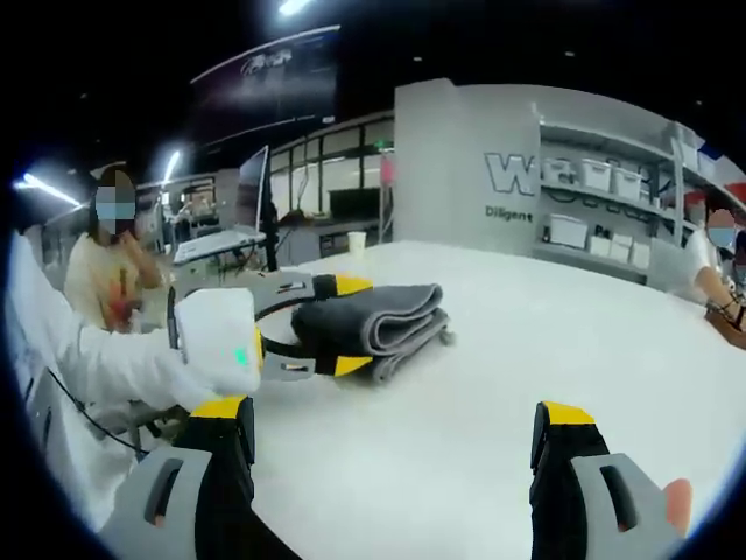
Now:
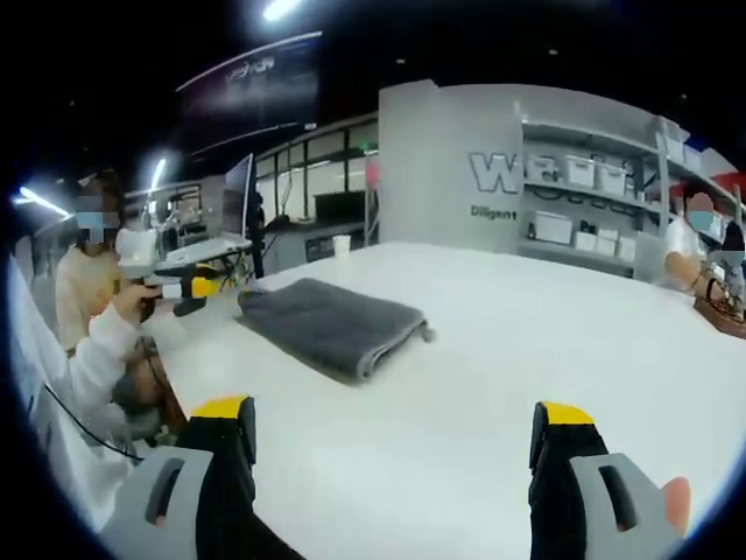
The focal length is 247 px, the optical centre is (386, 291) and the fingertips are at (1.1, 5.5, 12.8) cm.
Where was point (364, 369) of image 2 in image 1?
[381, 372]
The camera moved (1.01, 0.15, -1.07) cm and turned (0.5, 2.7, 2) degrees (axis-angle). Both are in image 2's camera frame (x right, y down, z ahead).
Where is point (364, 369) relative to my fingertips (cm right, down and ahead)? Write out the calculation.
Match in image 1: (381, 372)
Lens distortion: small
Without the rotation = (381, 372) rotated by (-0.5, -2.7, -2) degrees = (372, 375)
Disparity in x = 372 − 364 = 8 px, too small to triangulate
Depth by eye ≈ 27.7 cm
Right of the camera ≈ -2.6 cm
Down from the camera ≈ 9.1 cm
Offset = (right, down, depth) − fingertips = (-2.6, 9.1, 27.7) − (1.1, 5.5, 12.8) = (-3.7, 3.6, 14.9) cm
Between the fingers? no
